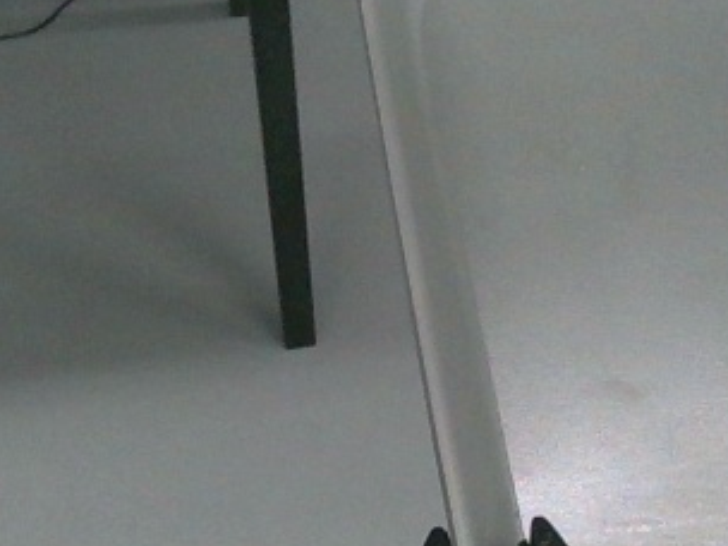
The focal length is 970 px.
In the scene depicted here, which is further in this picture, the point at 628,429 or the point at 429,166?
the point at 429,166

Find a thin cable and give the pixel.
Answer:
(13, 37)

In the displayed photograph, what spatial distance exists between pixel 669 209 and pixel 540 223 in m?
0.02

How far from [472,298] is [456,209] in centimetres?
1.4

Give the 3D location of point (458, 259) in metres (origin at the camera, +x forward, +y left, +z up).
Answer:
(0.119, -0.012, 0.002)

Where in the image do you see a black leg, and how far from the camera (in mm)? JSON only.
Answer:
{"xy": [267, 61], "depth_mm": 882}

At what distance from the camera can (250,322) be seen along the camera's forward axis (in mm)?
1112

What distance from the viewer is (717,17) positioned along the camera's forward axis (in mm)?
146

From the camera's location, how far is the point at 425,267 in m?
0.12

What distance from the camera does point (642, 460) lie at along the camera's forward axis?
0.10m

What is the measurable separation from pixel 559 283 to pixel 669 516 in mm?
32

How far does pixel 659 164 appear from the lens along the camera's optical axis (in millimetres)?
131

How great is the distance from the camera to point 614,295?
0.388ft

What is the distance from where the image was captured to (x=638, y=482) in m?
0.10

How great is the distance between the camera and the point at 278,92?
2.974 ft

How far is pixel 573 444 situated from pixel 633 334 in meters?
0.02

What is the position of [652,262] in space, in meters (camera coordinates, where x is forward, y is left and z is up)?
(0.121, -0.036, 0.001)

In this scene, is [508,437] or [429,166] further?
[429,166]
